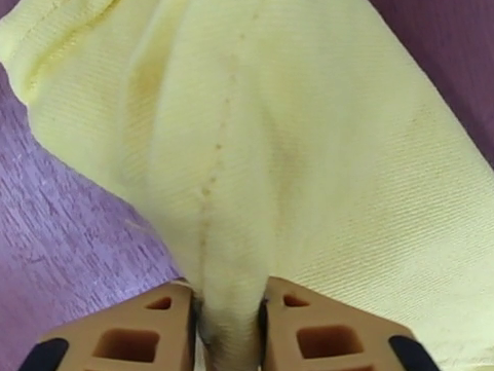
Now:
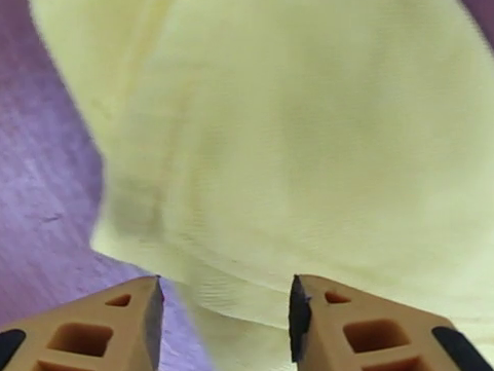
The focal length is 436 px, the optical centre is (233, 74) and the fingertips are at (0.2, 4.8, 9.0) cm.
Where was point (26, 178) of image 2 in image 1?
[12, 225]
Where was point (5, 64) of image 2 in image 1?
out of view
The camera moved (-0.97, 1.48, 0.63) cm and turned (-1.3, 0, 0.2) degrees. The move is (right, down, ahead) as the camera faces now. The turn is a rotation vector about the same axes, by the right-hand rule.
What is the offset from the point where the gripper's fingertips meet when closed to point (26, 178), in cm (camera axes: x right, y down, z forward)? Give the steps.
Same point in image 1: (12, 225)
Lens distortion: too large to triangulate
Depth by eye: about 10.9 cm
Right of the camera: about -5.8 cm
Down from the camera: about 2.9 cm
Offset = (right, down, depth) - fingertips = (-5.8, 2.9, 10.9) - (0.2, 4.8, 9.0) = (-6.0, -1.9, 1.9) cm
Between the fingers? no
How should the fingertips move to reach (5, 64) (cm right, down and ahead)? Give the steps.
Same point in image 1: out of view, so can't triangulate
Depth by eye: about 10.4 cm
Right of the camera: about -6.1 cm
Down from the camera: about -0.3 cm
Offset = (right, down, depth) - fingertips = (-6.1, -0.3, 10.4) - (0.2, 4.8, 9.0) = (-6.3, -5.1, 1.4) cm
Between the fingers? no
